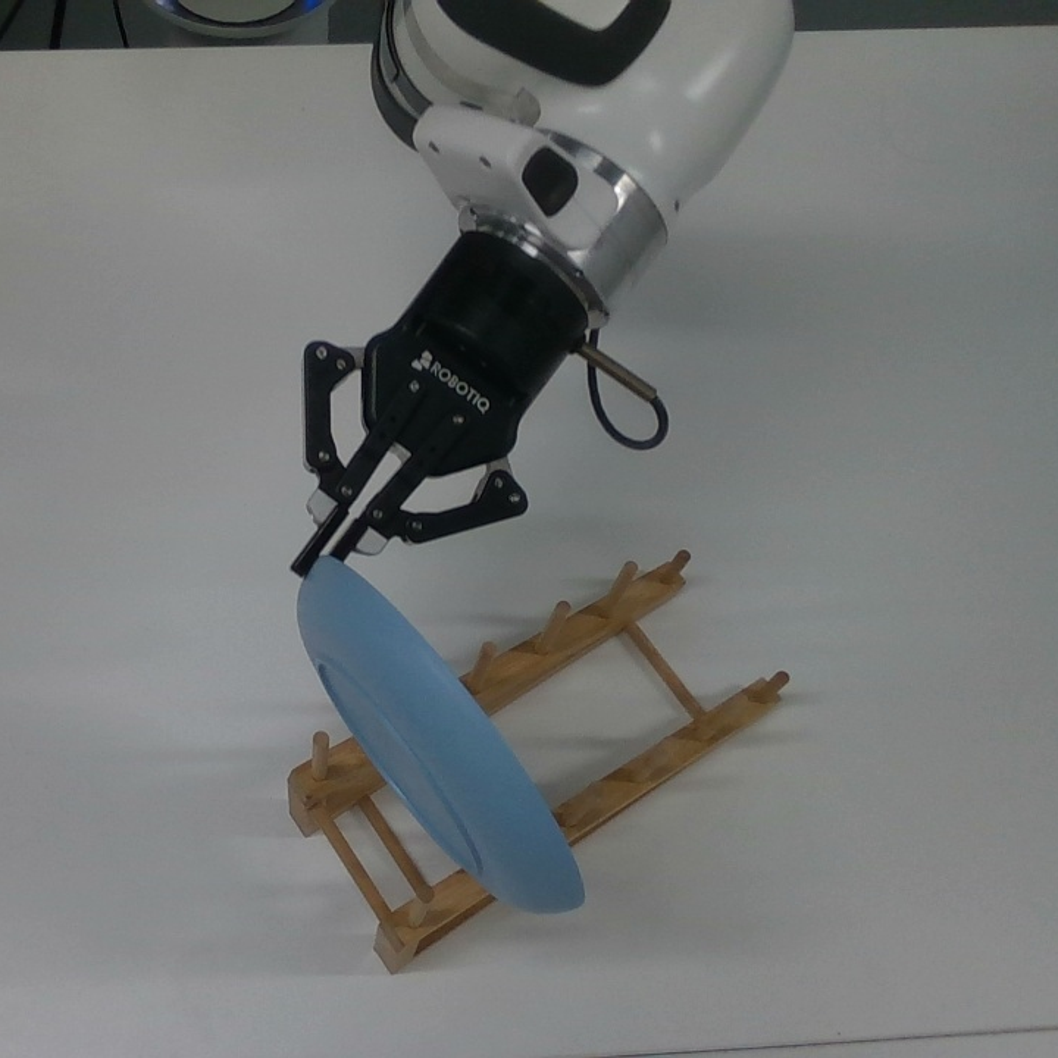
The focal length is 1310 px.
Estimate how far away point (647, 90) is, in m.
0.594
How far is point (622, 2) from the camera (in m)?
0.579
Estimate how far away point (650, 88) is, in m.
0.594
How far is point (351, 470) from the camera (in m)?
0.599
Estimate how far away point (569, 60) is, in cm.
58.4
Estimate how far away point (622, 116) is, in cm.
59.4
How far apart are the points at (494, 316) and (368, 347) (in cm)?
6.1
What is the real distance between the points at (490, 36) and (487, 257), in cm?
9.8
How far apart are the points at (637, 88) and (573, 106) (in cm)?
2.9
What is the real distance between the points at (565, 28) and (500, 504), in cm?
21.3
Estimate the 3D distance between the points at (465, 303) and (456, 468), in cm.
7.6
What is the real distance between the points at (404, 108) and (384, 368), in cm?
17.5
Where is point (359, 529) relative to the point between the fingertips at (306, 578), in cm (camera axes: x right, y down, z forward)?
2.4, -2.2, -0.7
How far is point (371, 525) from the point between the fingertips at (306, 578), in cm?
3.9
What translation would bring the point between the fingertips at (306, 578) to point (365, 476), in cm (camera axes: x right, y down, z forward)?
2.7, -4.7, -0.6
